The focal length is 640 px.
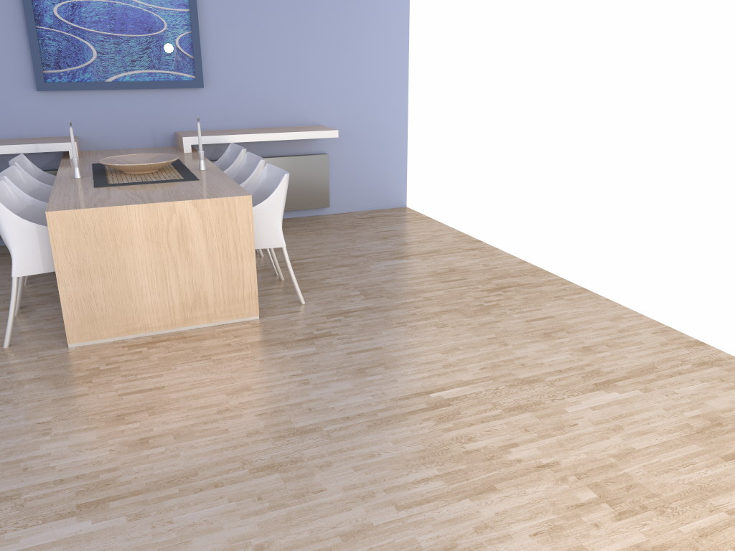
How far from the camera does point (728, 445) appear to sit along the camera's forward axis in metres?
2.43

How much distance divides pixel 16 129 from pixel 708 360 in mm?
5000

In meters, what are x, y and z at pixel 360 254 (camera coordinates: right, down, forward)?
(-0.05, -0.16, 4.86)

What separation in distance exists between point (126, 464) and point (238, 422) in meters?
0.46

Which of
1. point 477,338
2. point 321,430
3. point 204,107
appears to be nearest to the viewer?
point 321,430

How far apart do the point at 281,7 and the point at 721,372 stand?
4.38 metres

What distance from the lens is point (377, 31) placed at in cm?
580

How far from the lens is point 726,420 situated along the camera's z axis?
2597mm

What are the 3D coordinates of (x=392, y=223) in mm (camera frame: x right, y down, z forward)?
(231, -473, 5781)

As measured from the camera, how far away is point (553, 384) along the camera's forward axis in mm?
2898

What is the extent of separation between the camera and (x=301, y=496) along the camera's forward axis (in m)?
2.16

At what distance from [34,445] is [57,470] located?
9.1 inches

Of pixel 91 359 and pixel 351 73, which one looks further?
pixel 351 73

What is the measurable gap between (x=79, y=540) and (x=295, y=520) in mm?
663

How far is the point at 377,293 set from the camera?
4033 millimetres

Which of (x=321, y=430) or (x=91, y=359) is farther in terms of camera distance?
(x=91, y=359)

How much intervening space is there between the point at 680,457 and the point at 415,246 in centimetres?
295

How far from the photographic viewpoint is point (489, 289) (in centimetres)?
410

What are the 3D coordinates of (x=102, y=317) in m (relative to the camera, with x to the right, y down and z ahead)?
(-1.38, 0.22, 3.31)

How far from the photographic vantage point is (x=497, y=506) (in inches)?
82.9

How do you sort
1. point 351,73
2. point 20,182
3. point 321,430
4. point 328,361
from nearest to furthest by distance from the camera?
point 321,430 < point 328,361 < point 20,182 < point 351,73

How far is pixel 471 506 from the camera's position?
83.0 inches

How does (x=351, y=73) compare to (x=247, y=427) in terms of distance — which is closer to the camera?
(x=247, y=427)
